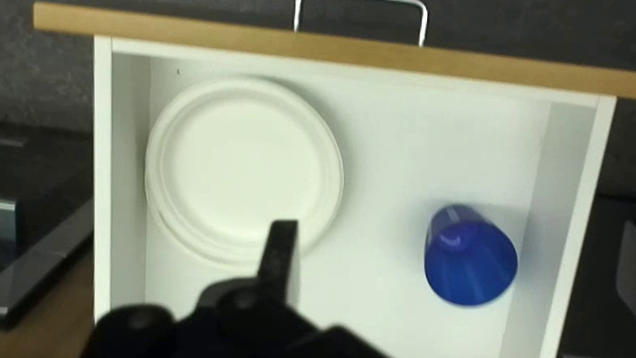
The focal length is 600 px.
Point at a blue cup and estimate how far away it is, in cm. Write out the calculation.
Position in the image: (469, 250)
Edges: (428, 231), (505, 290)
Span in the image = sqrt((505 - 428)^2 + (290 - 231)^2) = 97 px
True span: about 7.9 cm
Distance from the camera = focal length * true span / span in the image = 600 * 7.9 / 97 = 48.9 cm
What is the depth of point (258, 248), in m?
0.560
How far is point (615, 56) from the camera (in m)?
1.199
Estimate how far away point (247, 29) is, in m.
0.414
